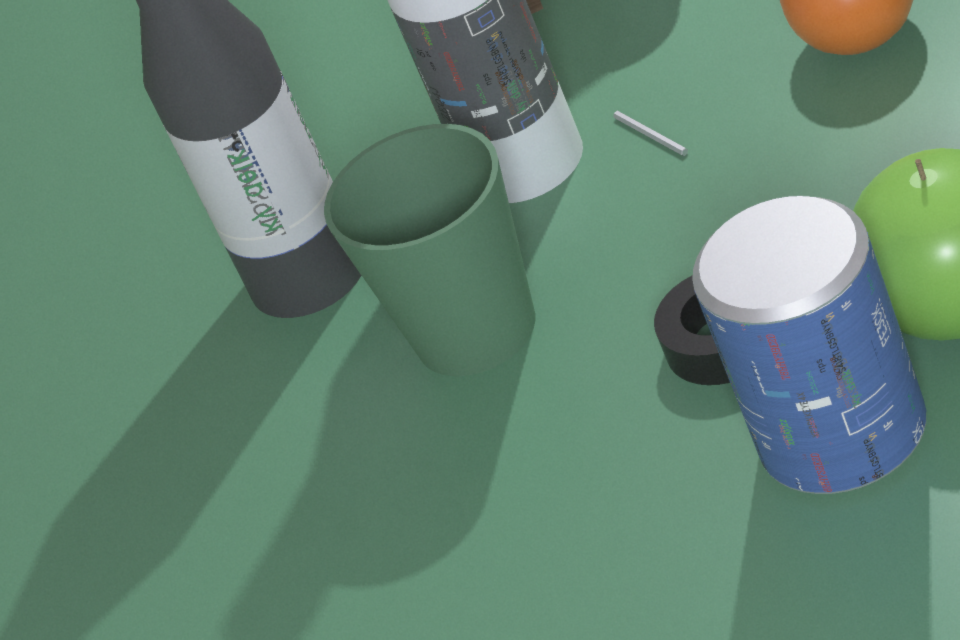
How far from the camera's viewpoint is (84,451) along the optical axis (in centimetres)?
161.1

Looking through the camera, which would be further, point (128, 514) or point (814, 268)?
point (128, 514)

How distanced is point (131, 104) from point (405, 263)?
35.3cm

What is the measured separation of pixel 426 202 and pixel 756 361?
24.6 cm

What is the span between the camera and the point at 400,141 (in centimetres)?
155.4

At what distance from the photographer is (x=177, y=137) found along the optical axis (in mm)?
1568

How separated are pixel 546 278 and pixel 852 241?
0.250 metres

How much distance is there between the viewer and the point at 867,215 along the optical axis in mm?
1445

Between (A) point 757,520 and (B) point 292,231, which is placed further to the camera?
(B) point 292,231

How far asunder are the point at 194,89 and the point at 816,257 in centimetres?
32.4

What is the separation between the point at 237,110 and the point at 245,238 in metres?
0.076

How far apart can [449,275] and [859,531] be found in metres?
0.225

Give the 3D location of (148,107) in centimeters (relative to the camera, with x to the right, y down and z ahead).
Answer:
(-17.5, -11.2, 180.0)

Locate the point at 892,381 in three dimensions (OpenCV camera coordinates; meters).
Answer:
(0.170, 0.025, 1.404)

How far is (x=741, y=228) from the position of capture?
1.402 metres

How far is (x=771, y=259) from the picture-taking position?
138.2 cm

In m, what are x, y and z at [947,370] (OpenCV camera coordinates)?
(0.201, 0.022, 1.463)

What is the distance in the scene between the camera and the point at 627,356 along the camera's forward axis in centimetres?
153.6

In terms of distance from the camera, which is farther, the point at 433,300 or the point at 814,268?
the point at 433,300

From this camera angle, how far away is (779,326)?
136.3 centimetres

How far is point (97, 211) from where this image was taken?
174.7 centimetres
